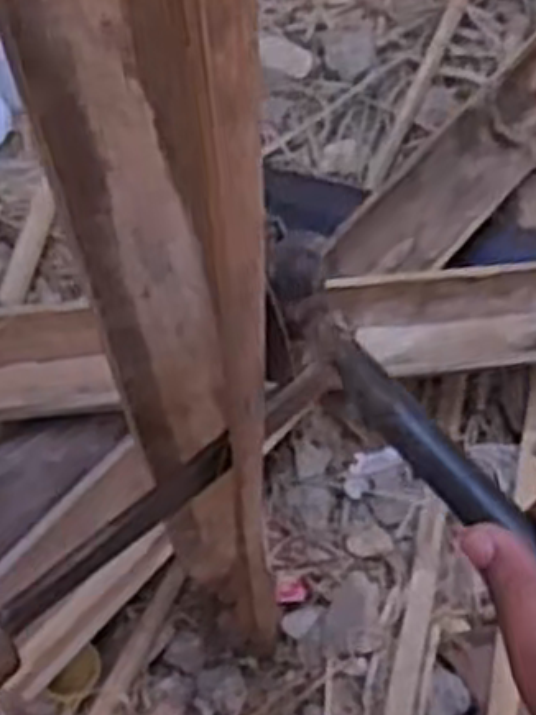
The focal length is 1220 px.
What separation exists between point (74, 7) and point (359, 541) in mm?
525

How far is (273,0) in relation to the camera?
43.73 inches

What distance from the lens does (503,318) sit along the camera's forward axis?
825mm

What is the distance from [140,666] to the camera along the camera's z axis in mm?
782

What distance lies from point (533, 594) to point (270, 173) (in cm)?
61.6

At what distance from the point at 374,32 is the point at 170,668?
0.58 m

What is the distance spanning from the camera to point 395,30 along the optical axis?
1071mm

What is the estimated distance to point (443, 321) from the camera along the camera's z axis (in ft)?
2.71

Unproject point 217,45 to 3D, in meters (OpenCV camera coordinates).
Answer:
(-0.011, -0.071, 0.289)

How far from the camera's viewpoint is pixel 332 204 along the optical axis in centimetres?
99.0

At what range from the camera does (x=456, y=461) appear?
0.46 meters

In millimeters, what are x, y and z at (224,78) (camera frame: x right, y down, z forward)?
(-10, -66, 298)

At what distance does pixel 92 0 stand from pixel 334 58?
0.73 m

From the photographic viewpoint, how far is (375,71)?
103.4 cm

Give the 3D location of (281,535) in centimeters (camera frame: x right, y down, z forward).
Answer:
(0.9, 12.1, 82.4)

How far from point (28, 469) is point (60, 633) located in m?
0.10

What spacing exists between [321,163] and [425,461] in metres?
0.55

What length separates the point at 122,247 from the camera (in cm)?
46.0
